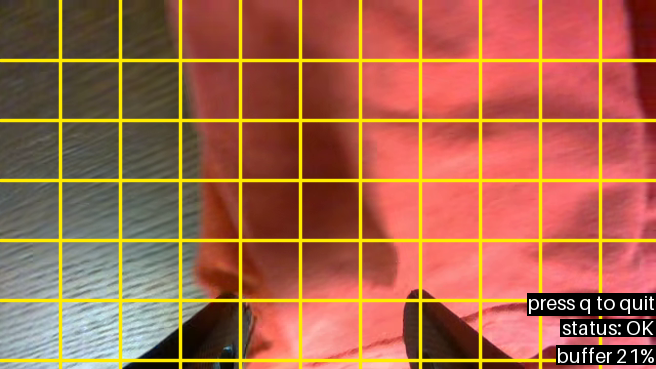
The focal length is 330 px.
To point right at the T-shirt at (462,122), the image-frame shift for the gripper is up.
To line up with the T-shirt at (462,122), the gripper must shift right.
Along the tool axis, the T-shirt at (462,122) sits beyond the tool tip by 0.5in.
